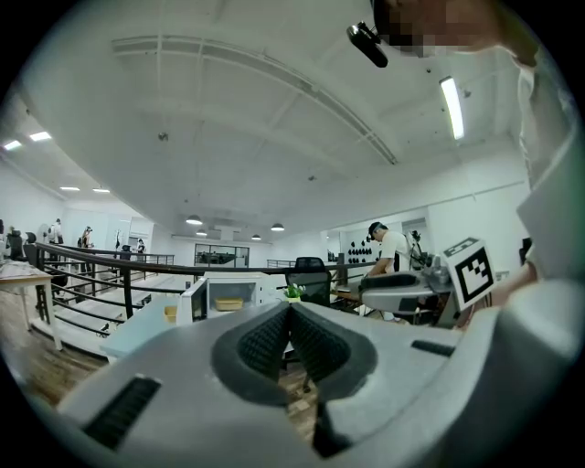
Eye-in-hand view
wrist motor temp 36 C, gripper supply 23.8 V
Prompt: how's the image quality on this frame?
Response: It's bright enough but a bit soft, with strong fisheye distortion and black corners.

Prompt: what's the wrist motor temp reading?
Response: 36 C

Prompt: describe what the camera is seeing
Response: A fisheye view past a gripper's dark ridged fingers into a big white room, with a person close by on the right holding something with a black-and-white square marker, a person in a cap working further back, and an office chair and black railings.

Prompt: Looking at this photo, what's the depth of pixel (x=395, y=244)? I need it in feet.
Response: It's about 4 ft away.

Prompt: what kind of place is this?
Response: a large white indoor workspace

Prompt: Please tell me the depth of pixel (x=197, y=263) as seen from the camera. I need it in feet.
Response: 20 ft from the camera.

